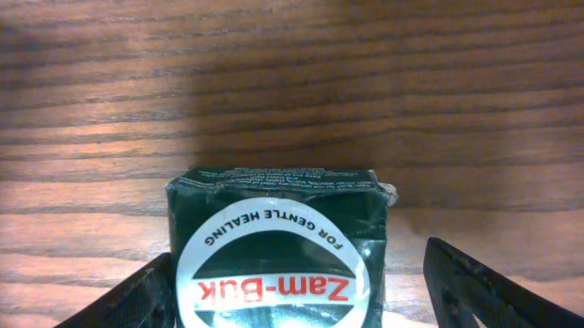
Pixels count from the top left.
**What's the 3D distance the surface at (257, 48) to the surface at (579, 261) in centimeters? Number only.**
13.6

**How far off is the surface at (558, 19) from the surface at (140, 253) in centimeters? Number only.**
16.3

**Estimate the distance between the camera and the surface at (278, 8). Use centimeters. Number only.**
9.9

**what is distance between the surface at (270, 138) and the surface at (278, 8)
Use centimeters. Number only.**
4.3

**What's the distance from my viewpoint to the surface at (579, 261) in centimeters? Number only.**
10.8

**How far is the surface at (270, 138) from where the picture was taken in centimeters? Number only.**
10.5

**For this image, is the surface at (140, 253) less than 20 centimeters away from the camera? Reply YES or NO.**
YES

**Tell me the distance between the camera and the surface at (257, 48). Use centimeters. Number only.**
10.1

